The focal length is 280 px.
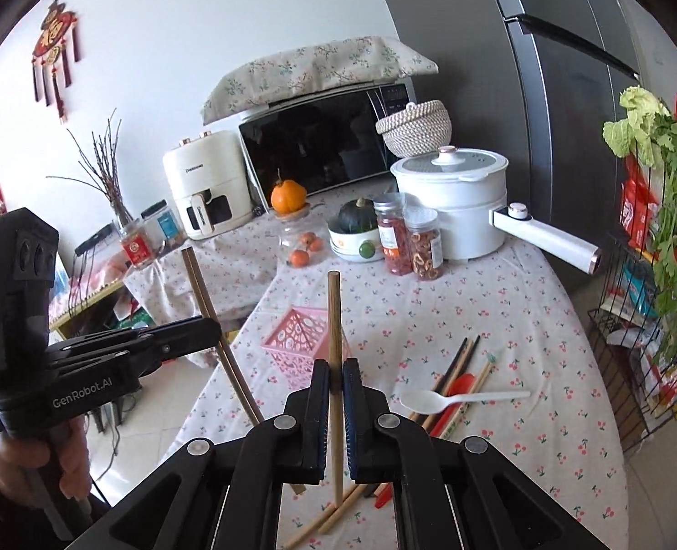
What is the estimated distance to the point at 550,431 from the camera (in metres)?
0.205

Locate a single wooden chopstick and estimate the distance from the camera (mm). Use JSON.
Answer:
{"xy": [334, 313], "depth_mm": 126}

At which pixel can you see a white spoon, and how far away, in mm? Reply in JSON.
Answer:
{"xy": [454, 399], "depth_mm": 274}

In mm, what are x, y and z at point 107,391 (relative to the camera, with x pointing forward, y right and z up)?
(81, -99, -47)

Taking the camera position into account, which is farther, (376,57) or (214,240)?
(214,240)

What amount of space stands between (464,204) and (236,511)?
488 millimetres

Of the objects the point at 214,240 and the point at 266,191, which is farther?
the point at 214,240

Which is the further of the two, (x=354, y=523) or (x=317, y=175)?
(x=317, y=175)

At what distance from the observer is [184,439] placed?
0.320 m

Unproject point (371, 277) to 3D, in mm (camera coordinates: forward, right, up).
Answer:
(548, 65, -5)

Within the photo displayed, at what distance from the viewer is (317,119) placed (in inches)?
24.69

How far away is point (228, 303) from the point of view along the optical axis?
80.1 cm

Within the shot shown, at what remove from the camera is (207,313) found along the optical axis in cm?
16.6

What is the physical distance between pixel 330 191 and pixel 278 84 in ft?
1.094

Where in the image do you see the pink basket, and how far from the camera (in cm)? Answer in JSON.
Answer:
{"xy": [297, 335], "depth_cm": 37.2}

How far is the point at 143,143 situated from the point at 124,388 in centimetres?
106.5

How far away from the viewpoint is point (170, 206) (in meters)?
0.786

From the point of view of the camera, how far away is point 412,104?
0.559 metres

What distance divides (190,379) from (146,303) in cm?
32.2

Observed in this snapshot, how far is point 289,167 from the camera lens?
675 mm
